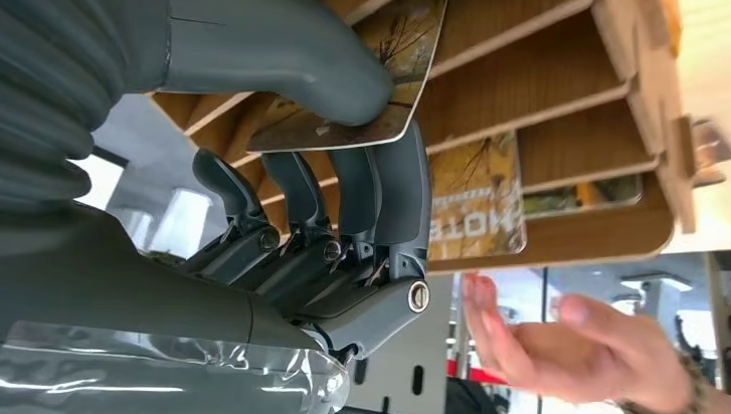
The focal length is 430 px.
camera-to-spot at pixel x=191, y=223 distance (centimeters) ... 249.9
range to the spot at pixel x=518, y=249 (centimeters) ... 14.5
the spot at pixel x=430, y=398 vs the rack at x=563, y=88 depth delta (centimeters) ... 58.1
